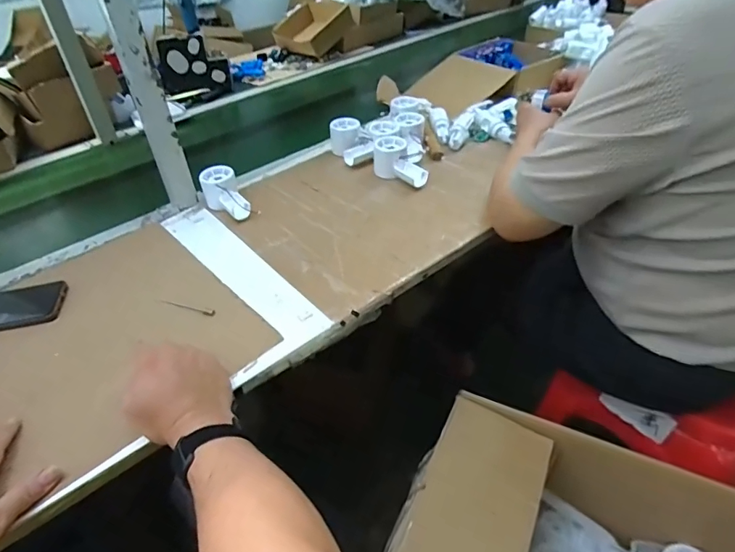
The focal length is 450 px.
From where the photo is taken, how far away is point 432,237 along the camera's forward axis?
69.3 cm

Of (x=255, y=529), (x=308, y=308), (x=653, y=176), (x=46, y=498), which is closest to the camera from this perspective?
(x=255, y=529)

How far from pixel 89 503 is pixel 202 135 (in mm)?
938

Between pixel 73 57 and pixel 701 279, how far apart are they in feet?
3.92

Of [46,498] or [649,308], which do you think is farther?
[649,308]

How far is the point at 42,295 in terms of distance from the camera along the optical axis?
2.139 ft

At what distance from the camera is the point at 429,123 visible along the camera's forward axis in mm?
942

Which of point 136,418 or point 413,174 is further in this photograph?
point 413,174

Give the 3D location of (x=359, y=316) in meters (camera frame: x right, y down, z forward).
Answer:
(-0.012, 0.052, 0.588)

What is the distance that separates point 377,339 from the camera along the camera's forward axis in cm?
126.1

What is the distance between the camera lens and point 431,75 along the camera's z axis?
113.1 cm

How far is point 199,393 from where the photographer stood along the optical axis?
44.4 cm

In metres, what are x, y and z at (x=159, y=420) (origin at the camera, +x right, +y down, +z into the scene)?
(-0.202, 0.139, 0.420)

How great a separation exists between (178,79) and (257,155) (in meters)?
0.31

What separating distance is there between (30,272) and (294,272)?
432 mm

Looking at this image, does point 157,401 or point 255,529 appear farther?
point 157,401

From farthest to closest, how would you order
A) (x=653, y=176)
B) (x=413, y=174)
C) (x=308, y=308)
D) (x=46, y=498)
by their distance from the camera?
(x=413, y=174), (x=308, y=308), (x=653, y=176), (x=46, y=498)

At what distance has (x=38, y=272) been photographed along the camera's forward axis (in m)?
0.68

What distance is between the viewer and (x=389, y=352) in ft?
4.19

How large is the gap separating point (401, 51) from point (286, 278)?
4.191 ft

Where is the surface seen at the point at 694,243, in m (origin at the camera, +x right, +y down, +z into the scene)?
(0.362, -0.036, 0.550)

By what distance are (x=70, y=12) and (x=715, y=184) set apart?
1155mm

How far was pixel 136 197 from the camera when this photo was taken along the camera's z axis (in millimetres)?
995
